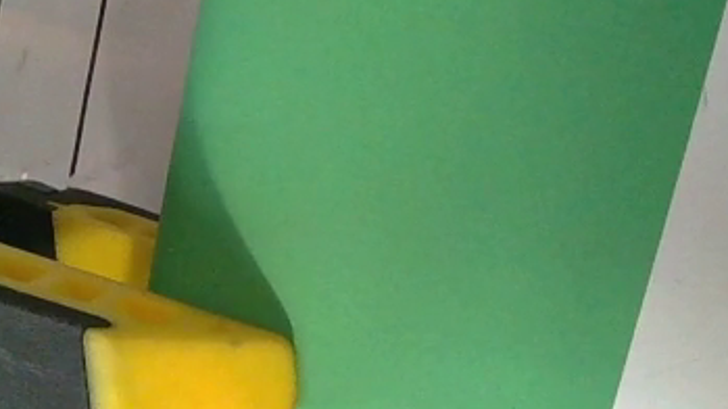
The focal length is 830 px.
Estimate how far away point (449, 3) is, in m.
0.144
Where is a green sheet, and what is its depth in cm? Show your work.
Pixel: (439, 107)
Opposite edges: (158, 253), (629, 342)
Size in the image = √((629 − 158)² + (342 − 253)²) = 479 px
Real size ≈ 8.8 cm
Distance from the camera = focal length × real size ÷ size in the image = 830 × 8.8 ÷ 479 = 15.2 cm
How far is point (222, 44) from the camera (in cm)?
15.4
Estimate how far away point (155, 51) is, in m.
0.251
